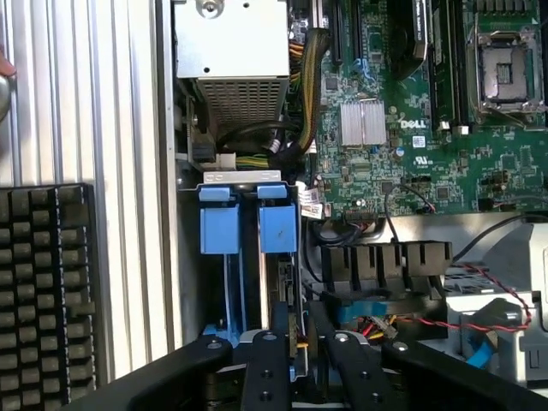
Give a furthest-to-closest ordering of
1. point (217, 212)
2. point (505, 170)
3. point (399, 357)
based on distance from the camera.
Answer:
point (505, 170)
point (217, 212)
point (399, 357)

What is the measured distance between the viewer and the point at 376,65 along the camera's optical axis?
0.342 meters

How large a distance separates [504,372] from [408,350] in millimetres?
166

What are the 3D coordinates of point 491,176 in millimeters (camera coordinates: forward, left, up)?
(348, -228, 34)

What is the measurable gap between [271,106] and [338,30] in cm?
15.7

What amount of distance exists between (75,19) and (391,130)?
0.349 metres

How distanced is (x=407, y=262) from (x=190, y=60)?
211mm

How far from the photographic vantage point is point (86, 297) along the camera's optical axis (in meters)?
0.316

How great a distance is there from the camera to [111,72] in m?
0.351

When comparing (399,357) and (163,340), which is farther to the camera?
(163,340)

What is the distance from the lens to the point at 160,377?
0.085m

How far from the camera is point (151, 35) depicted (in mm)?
355

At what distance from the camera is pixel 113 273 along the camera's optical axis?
1.138 feet

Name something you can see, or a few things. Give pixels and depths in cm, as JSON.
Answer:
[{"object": "disk", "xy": [276, 282], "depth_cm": 20.2}]

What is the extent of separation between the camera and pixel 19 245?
30.5cm

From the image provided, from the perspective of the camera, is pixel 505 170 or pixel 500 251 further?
pixel 505 170

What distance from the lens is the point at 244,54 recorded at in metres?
0.186

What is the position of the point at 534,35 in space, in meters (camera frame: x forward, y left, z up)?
(0.352, -0.275, 0.183)
